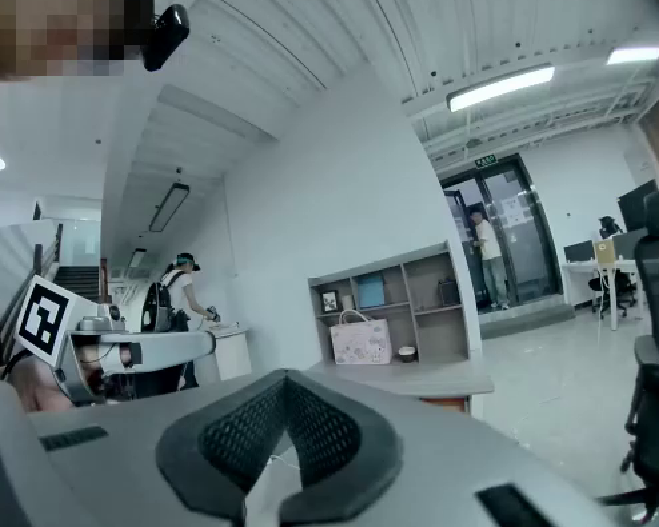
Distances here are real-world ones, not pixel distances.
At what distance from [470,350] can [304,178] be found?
5.160 feet

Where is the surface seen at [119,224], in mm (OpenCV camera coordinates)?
(-3211, -670, 2072)

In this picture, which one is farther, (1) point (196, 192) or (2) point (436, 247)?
(1) point (196, 192)

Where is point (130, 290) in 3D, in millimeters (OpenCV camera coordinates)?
(-5121, 649, 3623)

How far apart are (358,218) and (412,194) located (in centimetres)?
36.8

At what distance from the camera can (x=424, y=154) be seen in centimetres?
111.6

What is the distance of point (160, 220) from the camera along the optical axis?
1.998 metres

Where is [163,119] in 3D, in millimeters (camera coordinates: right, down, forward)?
(-1367, -1299, 1161)

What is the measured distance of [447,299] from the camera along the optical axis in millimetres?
973

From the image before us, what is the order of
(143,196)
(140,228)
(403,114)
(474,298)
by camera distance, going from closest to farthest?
(474,298), (403,114), (143,196), (140,228)

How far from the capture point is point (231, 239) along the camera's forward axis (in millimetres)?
2033

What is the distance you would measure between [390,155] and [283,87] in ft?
3.537

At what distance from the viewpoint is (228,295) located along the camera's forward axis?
2.030m

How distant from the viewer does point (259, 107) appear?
4.736 feet

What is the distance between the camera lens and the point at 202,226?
2.415 m

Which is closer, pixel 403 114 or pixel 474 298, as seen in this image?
pixel 474 298

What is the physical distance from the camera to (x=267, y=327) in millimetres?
1703

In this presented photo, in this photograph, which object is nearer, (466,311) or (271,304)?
(466,311)

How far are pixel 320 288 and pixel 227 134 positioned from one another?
176.2 centimetres

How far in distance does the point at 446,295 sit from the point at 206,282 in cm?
258.1

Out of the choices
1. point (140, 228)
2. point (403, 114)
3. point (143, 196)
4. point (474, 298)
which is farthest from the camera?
point (140, 228)

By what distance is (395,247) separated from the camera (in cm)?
119.4

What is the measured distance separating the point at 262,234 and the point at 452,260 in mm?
1509
